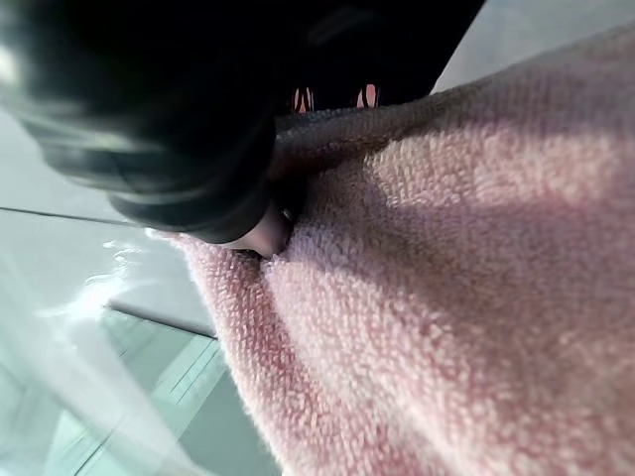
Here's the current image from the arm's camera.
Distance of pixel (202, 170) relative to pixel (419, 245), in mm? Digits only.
62

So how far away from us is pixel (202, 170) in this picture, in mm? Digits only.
68

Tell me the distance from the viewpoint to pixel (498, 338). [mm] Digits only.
74

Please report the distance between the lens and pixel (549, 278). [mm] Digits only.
75

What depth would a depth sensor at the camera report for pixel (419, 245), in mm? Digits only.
90

